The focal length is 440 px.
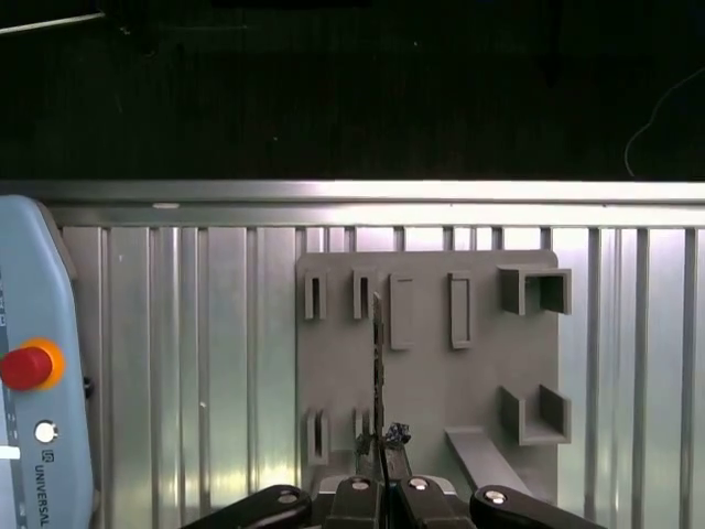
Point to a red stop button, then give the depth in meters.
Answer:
[28, 366], 0.293 meters

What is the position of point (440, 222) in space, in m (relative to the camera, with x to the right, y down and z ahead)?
(0.072, -0.039, 0.352)

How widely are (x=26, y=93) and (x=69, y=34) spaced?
0.194m

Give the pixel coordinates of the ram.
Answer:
(378, 353)

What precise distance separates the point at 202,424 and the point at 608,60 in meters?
1.328

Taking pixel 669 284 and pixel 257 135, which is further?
pixel 257 135

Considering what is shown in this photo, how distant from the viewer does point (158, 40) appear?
1.150 metres

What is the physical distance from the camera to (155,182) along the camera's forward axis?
34.9 cm

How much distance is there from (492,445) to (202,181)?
301 mm

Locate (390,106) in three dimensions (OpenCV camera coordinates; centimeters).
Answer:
(10.5, -43.4, 115.2)

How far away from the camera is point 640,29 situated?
3.778 ft

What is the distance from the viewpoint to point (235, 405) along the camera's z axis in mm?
355

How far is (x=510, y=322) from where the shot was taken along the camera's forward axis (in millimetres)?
347

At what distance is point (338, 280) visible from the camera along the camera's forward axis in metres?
0.347

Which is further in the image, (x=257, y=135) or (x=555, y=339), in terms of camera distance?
(x=257, y=135)

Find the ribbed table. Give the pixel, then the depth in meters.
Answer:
(198,330), 0.353 meters

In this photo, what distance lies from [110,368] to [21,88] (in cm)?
120.1

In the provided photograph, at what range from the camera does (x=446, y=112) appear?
3.783 ft

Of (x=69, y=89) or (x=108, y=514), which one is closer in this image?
(x=108, y=514)

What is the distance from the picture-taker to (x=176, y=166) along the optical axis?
115.9 cm
